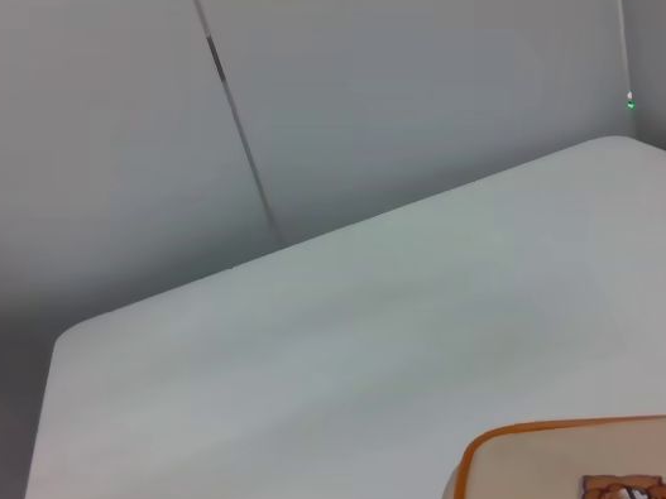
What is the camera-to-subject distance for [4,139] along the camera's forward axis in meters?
0.69

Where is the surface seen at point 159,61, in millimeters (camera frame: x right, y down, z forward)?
(-154, -168, 695)

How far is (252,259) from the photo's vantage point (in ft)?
2.55

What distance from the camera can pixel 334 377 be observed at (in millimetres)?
526

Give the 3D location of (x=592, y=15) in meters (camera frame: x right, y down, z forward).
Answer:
(0.259, -0.233, 0.762)

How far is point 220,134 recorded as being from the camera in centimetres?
72.9

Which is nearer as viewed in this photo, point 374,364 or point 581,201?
point 374,364

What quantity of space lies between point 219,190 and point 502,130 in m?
0.30

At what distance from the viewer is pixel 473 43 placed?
751 millimetres

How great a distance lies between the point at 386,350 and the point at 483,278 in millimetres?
108

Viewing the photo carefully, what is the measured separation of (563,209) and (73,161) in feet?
1.44

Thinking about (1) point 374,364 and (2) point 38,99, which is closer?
(1) point 374,364

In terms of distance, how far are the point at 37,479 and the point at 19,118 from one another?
0.32 meters

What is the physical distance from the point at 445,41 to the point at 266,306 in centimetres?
31.6

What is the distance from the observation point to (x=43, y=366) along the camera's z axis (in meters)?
0.76

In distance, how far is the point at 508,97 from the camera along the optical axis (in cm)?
77.8

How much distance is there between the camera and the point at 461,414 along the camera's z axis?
0.45 m

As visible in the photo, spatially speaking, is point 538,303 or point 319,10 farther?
point 319,10

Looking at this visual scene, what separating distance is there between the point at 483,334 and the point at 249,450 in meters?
0.17

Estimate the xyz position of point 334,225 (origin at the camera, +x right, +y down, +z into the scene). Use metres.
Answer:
(0.001, -0.025, 0.789)

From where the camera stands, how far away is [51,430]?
1.851ft
